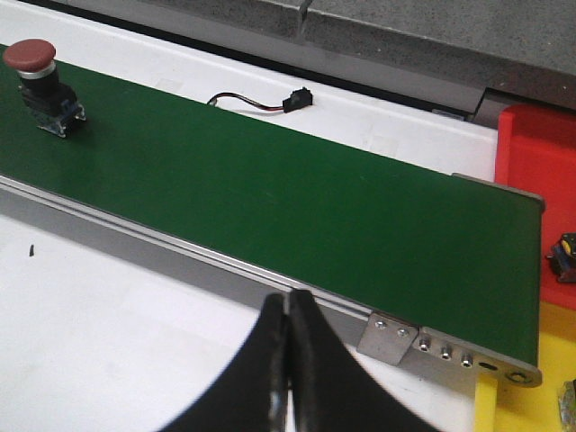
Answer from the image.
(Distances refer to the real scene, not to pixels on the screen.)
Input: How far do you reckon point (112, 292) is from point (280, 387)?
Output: About 34.2 cm
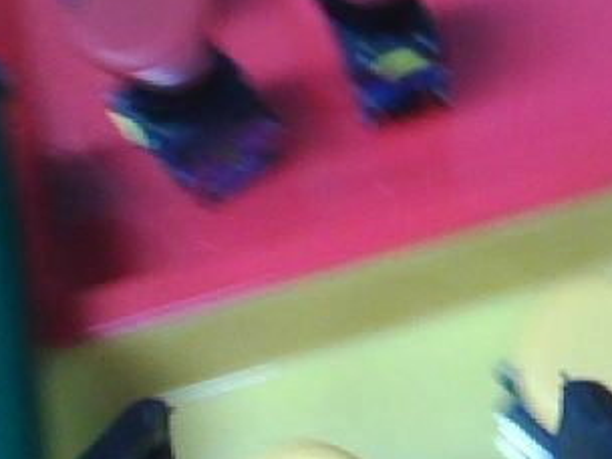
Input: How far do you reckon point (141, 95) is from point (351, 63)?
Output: About 6.4 cm
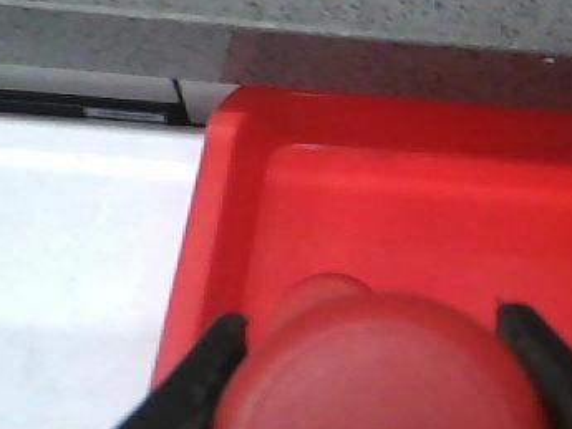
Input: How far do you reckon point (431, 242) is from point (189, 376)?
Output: About 27.9 cm
